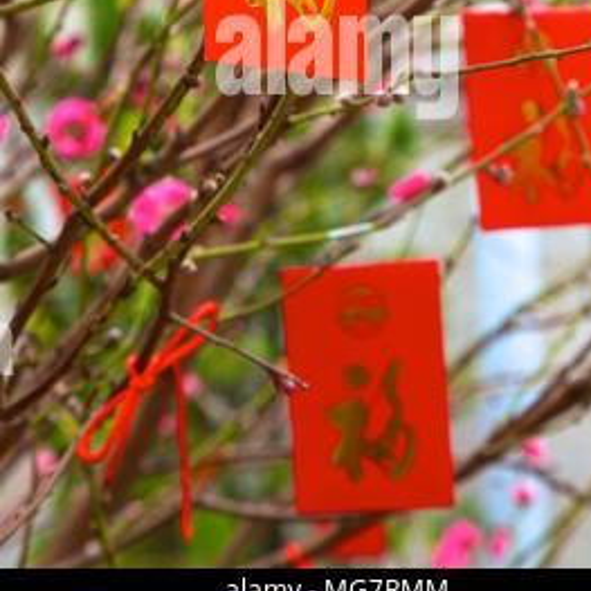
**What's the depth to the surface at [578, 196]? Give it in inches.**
Roughly 59in

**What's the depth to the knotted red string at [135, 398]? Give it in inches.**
Roughly 54in

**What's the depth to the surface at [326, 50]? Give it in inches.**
Roughly 44in

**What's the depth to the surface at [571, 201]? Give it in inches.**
Roughly 59in

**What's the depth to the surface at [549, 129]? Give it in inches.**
Roughly 60in

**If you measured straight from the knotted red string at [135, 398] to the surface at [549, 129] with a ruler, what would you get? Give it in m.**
Roughly 0.32m

